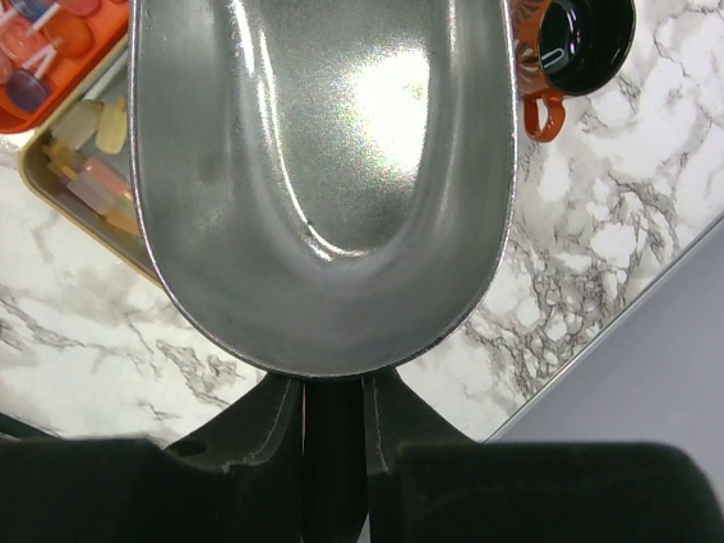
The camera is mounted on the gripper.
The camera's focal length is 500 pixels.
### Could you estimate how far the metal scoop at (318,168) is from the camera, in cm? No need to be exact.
13 cm.

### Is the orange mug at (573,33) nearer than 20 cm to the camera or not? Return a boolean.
False

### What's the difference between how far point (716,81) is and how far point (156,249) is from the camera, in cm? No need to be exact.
32 cm.

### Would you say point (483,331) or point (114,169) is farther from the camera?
Point (483,331).

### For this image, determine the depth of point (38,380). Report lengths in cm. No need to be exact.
37 cm.

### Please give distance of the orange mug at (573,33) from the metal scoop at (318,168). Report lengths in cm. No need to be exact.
31 cm.

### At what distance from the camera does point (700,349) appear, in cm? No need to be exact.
48 cm.

